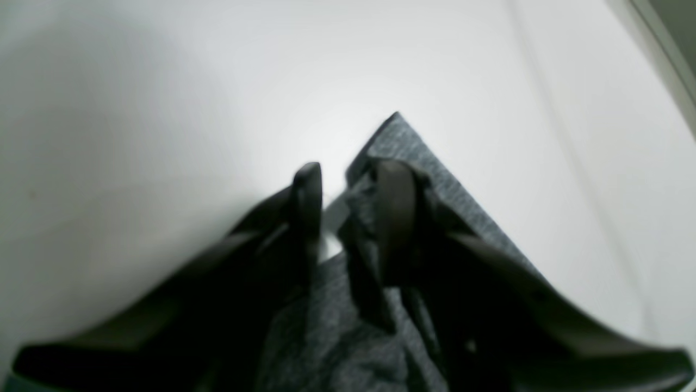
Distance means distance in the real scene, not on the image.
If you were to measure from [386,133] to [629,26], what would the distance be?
33.1 cm

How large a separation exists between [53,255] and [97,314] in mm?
28

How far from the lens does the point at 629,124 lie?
269 millimetres

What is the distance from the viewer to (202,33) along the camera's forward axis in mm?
146

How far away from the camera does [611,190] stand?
0.24 meters

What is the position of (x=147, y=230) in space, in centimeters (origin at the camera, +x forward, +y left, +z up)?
(12.3, 8.6, -1.3)

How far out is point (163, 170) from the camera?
12.9cm

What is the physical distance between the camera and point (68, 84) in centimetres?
12.3

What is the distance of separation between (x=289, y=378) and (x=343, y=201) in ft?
0.27

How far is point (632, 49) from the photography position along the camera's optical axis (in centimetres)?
29.5

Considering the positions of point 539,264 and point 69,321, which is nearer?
point 69,321

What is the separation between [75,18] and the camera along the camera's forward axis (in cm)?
12.8

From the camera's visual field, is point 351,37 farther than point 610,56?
No

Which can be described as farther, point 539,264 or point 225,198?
point 539,264

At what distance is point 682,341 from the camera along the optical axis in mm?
252

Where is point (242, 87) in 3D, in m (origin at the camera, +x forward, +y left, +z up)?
(0.148, 0.056, 0.056)

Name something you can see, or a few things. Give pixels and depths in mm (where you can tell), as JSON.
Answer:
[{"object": "t-shirt", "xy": [435, 179]}, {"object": "table", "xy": [163, 81], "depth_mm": 136}]

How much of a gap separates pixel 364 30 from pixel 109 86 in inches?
5.35
